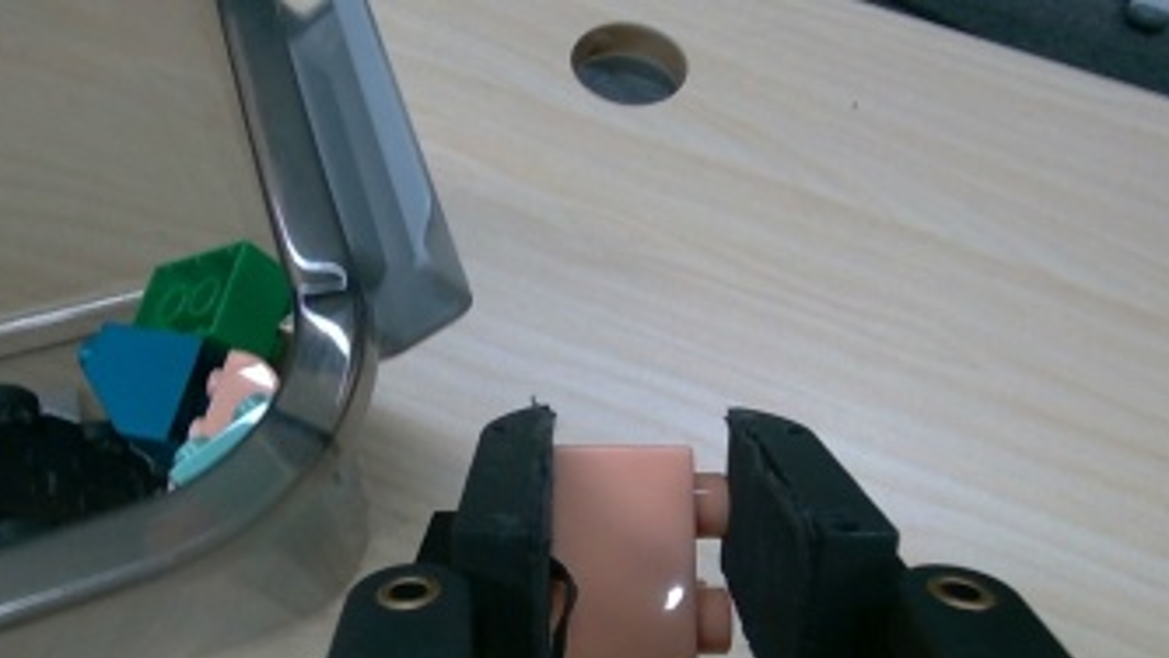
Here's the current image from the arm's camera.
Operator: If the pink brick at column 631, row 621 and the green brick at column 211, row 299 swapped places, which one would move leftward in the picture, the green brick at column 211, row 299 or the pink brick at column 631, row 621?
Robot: the pink brick
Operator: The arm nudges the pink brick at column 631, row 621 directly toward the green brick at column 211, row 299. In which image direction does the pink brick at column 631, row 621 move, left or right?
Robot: left
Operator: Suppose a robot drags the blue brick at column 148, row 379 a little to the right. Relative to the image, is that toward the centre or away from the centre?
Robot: toward the centre
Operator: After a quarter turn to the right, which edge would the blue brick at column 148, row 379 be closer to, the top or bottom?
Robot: top
